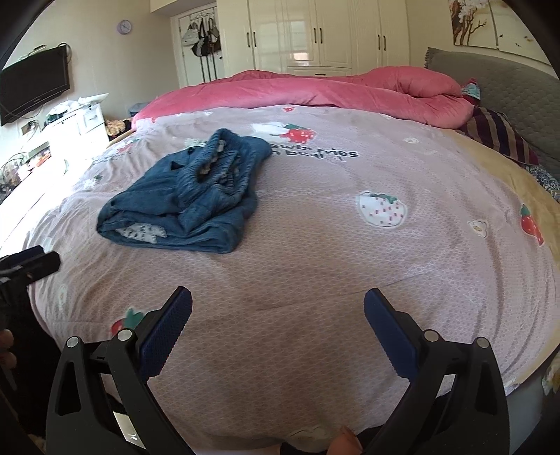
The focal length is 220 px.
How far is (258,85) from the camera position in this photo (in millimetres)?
643

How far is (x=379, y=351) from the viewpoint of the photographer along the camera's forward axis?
0.11 meters

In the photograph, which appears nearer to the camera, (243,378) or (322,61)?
(243,378)

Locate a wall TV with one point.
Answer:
[35,84]

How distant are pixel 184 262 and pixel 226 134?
14.8 centimetres

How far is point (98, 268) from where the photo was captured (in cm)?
17.5

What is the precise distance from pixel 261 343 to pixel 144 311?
10.0cm

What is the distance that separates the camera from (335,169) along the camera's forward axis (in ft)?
0.94

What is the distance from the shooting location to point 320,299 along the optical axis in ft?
0.46

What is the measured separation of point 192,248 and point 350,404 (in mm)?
177

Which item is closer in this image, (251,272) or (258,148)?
(251,272)

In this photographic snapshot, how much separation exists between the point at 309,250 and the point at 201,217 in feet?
0.33

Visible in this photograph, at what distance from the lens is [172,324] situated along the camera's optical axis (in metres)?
0.08

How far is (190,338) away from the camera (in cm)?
12.8

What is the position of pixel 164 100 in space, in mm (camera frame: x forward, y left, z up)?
(793, 557, 636)

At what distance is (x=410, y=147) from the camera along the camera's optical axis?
0.33 metres

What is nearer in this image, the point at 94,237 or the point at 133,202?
the point at 133,202

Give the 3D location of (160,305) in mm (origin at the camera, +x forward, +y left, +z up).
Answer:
(146, 95, -59)
